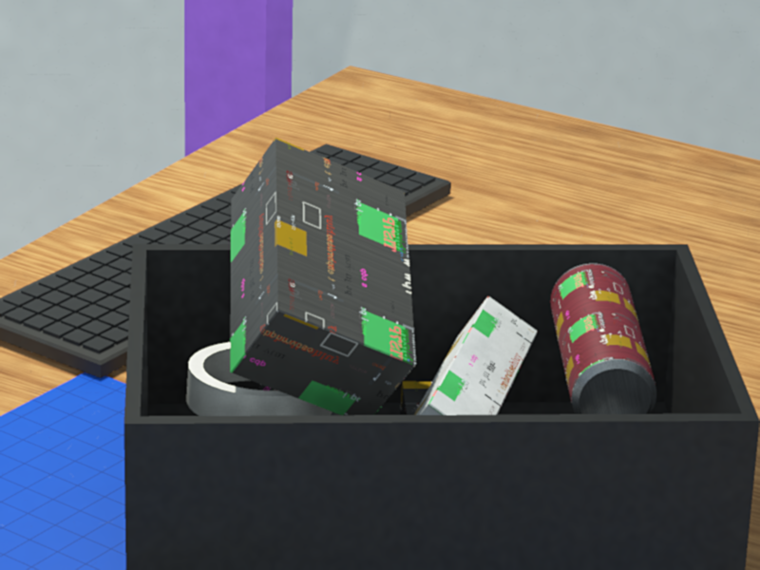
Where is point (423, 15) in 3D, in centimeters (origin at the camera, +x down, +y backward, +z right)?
(-48.0, -478.8, 7.7)

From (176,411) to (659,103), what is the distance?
2.669 m

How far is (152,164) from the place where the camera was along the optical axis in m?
4.122

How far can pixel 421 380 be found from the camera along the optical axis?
1.868m

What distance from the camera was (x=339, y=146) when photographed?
2.319m

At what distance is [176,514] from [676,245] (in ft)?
1.418

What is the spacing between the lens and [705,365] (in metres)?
1.735

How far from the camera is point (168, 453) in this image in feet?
5.238

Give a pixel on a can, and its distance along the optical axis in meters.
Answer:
(601, 343), 1.676 meters

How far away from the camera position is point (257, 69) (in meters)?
3.454

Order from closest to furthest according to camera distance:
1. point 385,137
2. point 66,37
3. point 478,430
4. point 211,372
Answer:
point 478,430, point 211,372, point 385,137, point 66,37

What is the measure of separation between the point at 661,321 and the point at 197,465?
16.08 inches

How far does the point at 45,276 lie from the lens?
2021mm

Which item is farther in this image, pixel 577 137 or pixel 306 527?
pixel 577 137

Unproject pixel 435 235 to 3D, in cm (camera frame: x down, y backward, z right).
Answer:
(-4.0, -215.3, 4.5)

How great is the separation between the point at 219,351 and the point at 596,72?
9.460ft

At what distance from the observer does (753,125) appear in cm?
434.2

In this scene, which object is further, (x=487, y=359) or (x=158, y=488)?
(x=487, y=359)
